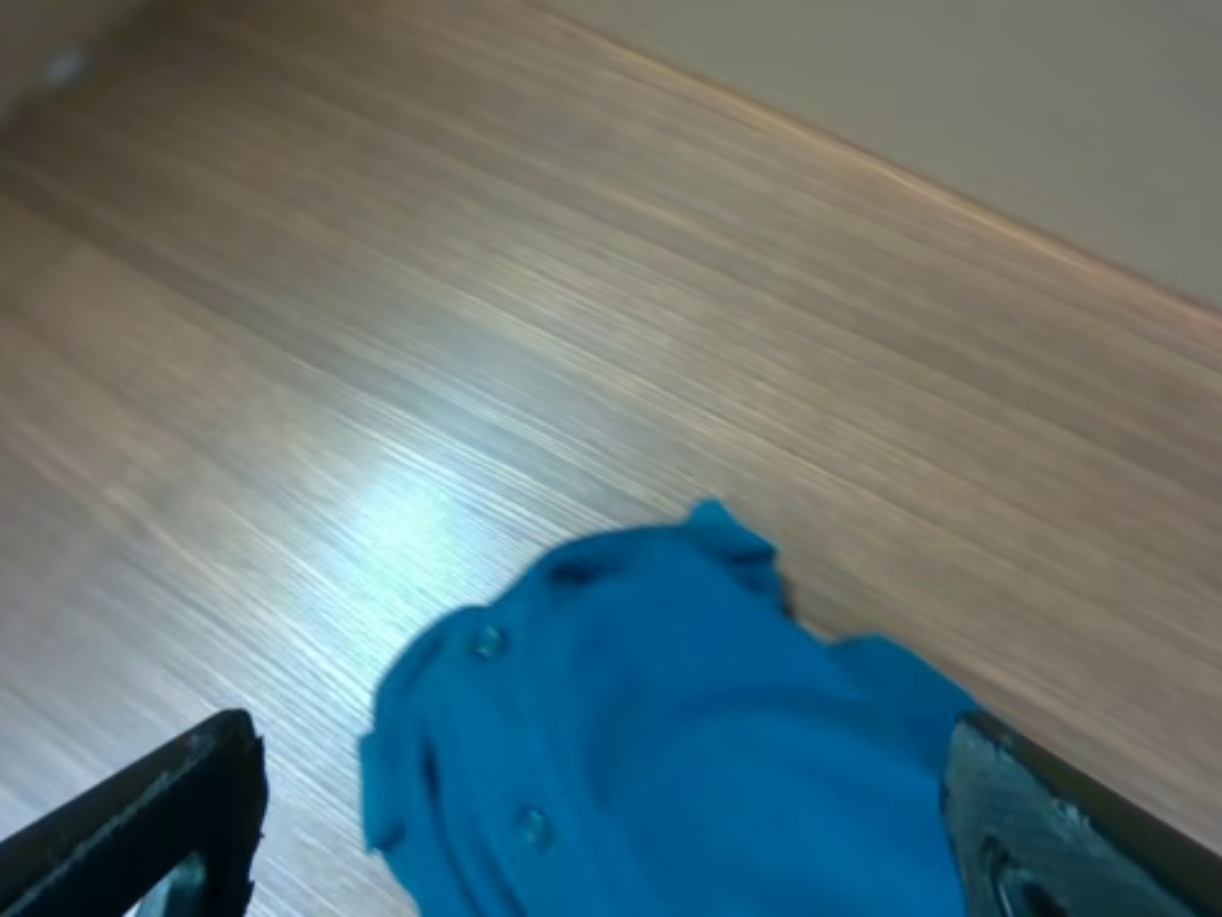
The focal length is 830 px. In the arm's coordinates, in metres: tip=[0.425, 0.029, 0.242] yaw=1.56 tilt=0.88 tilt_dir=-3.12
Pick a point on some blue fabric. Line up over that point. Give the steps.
Blue fabric: pixel (645, 760)
Where the gripper would land: (625, 804)
Gap right in the picture ~ 0.006 m
Gap up in the picture ~ 0.013 m
Picture right, in the arm's axes = (cos(yaw), sin(yaw)) = (cos(1.56), sin(1.56)) = (0.011, 1.000)
Picture up, in the arm's axes = (-sin(yaw), cos(yaw)) = (-1.000, 0.011)
Move = gap right * picture right + gap up * picture up = 0.006 * (0.011, 1.000) + 0.013 * (-1.000, 0.011) = (-0.013, 0.006) m
Target = tip + move = (0.425, 0.029) + (-0.013, 0.006) = (0.412, 0.035) m
Distance to move = sqrt((-0.013)**2 + 0.006**2) = 0.014 m
Lined up already (within 0.02 m)? 0.014 < 0.02, so yes
